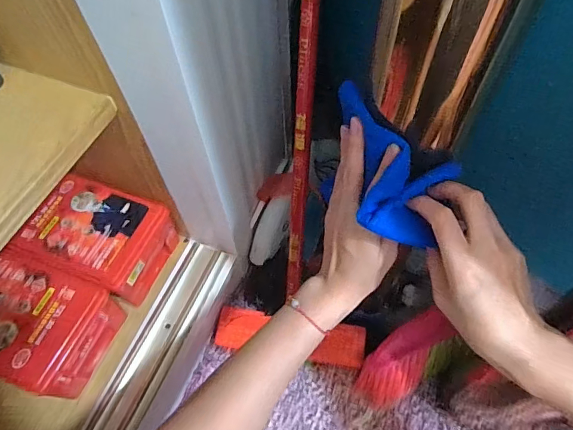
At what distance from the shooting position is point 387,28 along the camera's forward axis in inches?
11.04

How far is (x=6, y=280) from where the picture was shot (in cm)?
55.5

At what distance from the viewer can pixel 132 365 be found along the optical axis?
596 mm

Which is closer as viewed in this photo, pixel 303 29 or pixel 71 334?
pixel 303 29

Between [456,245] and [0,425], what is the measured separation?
1.929 ft

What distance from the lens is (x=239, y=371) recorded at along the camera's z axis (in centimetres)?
38.5

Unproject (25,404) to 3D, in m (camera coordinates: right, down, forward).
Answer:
(-0.332, 0.240, 0.556)

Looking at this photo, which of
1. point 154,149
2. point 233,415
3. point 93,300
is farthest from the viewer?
point 93,300

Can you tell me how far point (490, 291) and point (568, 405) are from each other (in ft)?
0.290

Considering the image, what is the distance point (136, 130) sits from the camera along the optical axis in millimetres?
466

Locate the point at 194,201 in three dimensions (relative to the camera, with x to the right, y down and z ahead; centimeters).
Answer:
(-12.5, -1.9, 57.1)

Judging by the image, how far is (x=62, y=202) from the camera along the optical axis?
0.604m

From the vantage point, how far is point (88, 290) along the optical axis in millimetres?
544

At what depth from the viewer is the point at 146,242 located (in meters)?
0.589

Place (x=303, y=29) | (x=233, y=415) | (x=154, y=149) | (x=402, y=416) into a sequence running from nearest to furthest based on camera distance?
1. (x=233, y=415)
2. (x=303, y=29)
3. (x=154, y=149)
4. (x=402, y=416)

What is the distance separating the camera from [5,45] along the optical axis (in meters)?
0.416

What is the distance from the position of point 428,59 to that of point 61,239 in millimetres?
526

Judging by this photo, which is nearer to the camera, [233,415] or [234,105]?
[233,415]

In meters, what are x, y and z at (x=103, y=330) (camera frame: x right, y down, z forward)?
(-0.253, 0.158, 0.594)

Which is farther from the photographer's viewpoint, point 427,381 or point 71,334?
point 427,381

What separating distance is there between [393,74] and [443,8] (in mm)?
66

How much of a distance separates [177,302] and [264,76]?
359mm

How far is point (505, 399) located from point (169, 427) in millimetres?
480
